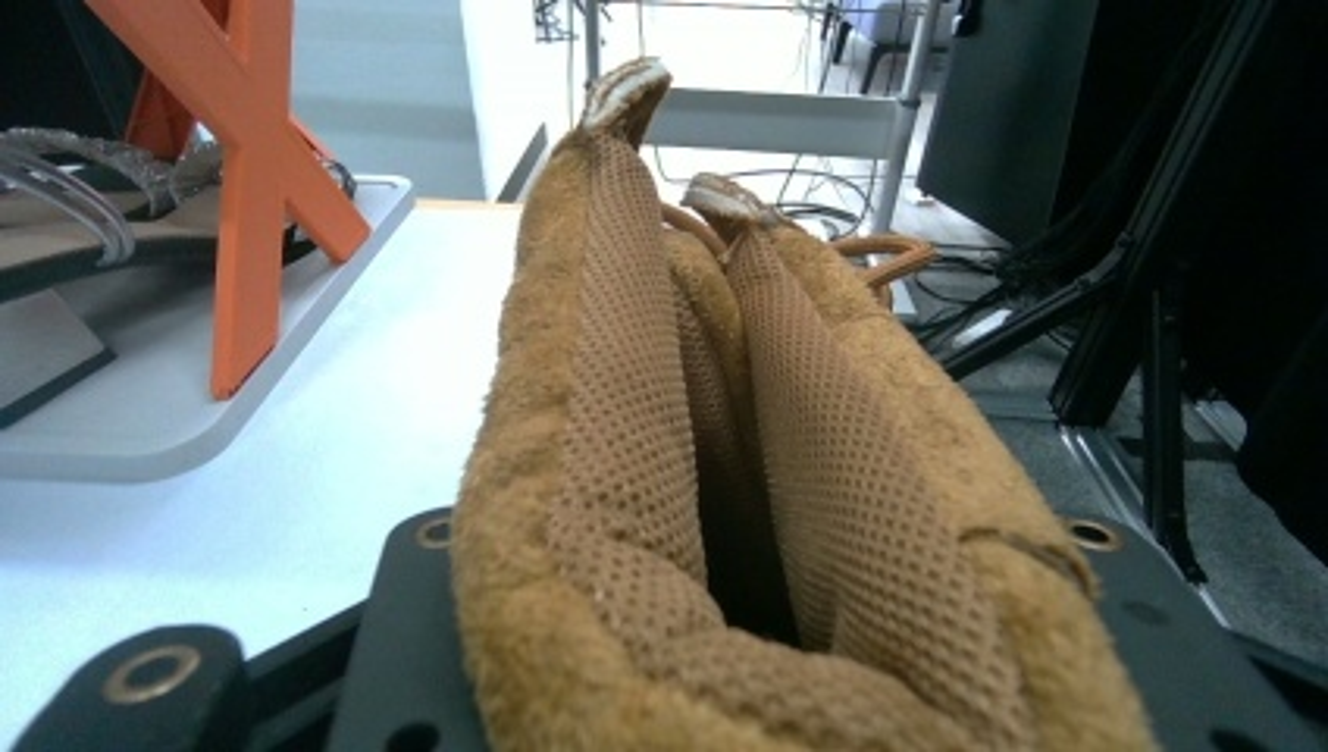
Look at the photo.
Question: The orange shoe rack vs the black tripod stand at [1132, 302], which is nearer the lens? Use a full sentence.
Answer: The orange shoe rack and the black tripod stand at [1132, 302] differ in depth, and the closer of them is the orange shoe rack.

